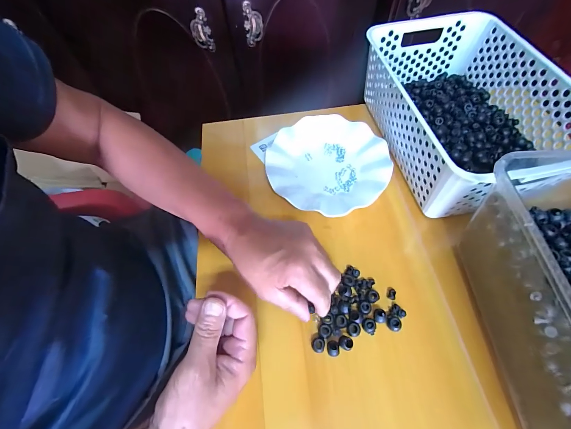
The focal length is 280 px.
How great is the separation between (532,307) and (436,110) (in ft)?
1.076

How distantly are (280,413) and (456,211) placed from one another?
0.320 m

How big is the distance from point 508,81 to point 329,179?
12.22 inches

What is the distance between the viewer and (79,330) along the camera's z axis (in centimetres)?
24.8

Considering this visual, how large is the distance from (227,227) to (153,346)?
0.636ft

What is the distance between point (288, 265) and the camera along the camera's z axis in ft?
0.847

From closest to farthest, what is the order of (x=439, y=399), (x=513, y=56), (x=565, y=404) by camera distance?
1. (x=565, y=404)
2. (x=439, y=399)
3. (x=513, y=56)

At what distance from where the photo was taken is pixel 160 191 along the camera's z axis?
0.319 metres

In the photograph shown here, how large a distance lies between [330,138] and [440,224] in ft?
0.689

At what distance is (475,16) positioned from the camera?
43.3cm

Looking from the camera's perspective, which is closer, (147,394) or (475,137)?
(147,394)

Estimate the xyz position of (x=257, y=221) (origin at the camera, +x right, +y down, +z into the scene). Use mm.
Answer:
(-30, 8, 295)

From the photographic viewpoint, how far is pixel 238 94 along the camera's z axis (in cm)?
91.4

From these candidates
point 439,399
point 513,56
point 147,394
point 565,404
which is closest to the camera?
point 565,404

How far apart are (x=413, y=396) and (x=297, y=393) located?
0.120 meters

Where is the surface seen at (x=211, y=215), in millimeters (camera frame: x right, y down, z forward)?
(-80, 1, 298)

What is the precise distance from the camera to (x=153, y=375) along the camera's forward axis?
35.0 cm

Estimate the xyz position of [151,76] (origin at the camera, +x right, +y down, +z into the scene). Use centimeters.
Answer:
(-32.1, -33.0, 65.9)

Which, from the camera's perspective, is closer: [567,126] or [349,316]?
[349,316]

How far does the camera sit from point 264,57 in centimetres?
77.8

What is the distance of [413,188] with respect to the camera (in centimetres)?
38.7

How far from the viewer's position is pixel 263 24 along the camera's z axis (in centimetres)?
60.3

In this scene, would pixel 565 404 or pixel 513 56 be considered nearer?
pixel 565 404
